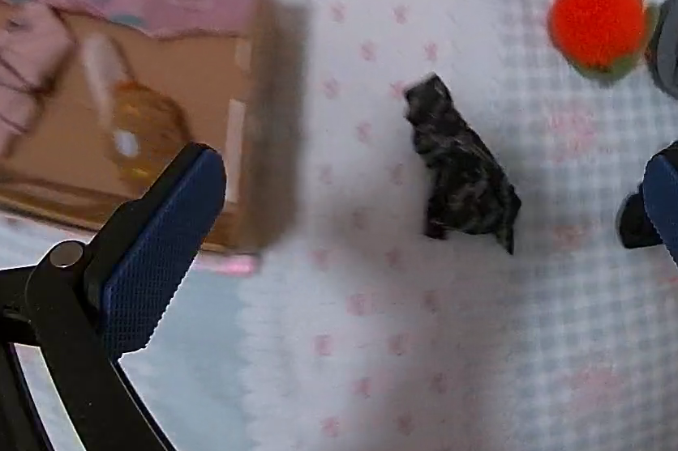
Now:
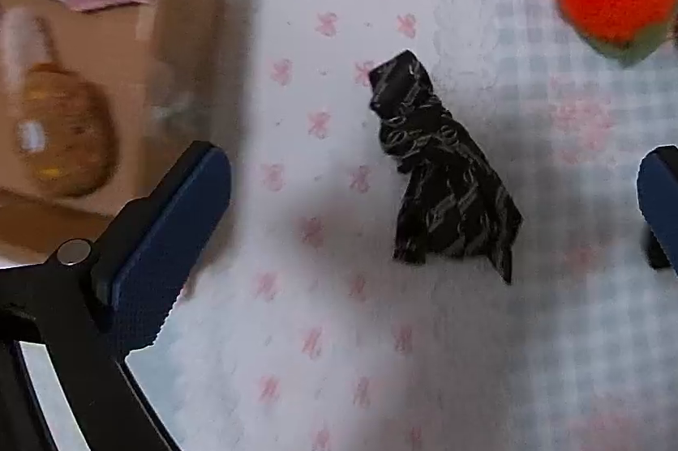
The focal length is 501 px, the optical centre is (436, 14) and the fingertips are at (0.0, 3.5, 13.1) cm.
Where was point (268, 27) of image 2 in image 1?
[318, 53]
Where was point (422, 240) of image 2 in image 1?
[445, 220]
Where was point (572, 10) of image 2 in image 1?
[562, 41]
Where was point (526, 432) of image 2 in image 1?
[526, 380]
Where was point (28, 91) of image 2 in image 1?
[120, 105]
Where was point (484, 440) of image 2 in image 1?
[493, 386]
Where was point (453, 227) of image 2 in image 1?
[470, 208]
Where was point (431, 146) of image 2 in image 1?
[453, 147]
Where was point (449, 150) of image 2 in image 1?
[466, 150]
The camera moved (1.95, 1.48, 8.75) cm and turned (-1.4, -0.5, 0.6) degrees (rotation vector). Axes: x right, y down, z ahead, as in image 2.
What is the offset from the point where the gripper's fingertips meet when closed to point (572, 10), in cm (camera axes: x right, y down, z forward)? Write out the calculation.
In image 1: (562, 41)
Lens distortion: too large to triangulate
Depth by eye ~ 32.4 cm
Right of the camera ~ 9.0 cm
Down from the camera ~ -0.3 cm
From the fingertips = (right, down, depth) - fingertips = (9.0, -0.3, 32.4) - (0.0, 3.5, 13.1) = (9.0, -3.8, 19.3) cm
Between the fingers? no
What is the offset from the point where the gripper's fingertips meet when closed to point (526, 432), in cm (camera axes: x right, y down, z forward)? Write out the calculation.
In image 1: (526, 380)
Lens distortion: too large to triangulate
Depth by eye ~ 22.7 cm
Right of the camera ~ 5.6 cm
Down from the camera ~ 26.3 cm
From the fingertips = (right, down, depth) - fingertips = (5.6, 26.3, 22.7) - (0.0, 3.5, 13.1) = (5.6, 22.8, 9.6) cm
Between the fingers? no
